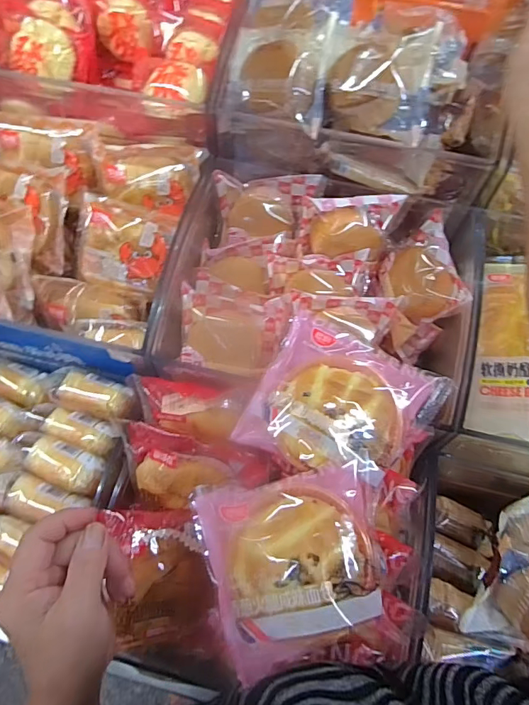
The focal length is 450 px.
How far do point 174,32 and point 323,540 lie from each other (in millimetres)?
553

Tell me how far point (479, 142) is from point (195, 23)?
1.201ft

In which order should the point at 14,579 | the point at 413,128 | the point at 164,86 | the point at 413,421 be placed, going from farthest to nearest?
1. the point at 164,86
2. the point at 413,128
3. the point at 413,421
4. the point at 14,579

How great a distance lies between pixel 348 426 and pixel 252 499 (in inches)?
3.84

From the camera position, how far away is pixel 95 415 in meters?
0.47

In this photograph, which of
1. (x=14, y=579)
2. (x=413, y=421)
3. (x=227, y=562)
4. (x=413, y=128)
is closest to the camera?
(x=14, y=579)

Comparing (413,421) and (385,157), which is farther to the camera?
(385,157)

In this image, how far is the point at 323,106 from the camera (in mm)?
437

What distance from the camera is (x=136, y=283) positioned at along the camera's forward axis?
514 mm

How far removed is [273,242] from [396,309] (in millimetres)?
161

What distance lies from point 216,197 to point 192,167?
45 mm

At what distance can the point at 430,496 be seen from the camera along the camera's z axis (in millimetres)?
430

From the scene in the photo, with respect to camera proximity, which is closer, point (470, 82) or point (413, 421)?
point (413, 421)

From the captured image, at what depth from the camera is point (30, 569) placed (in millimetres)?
278

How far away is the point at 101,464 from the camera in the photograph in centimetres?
44.3

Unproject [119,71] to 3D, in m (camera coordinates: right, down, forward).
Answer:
(-0.190, -0.368, 0.585)

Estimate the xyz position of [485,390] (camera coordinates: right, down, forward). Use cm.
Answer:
(21.4, 3.7, 43.3)

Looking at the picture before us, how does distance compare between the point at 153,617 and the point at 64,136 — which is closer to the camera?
the point at 153,617

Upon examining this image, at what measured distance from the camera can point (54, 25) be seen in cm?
50.9

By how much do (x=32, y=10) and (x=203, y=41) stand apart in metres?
0.20

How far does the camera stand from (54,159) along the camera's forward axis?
0.51 m

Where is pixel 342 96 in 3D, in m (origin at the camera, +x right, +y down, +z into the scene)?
(0.078, -0.254, 0.443)

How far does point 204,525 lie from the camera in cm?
34.5
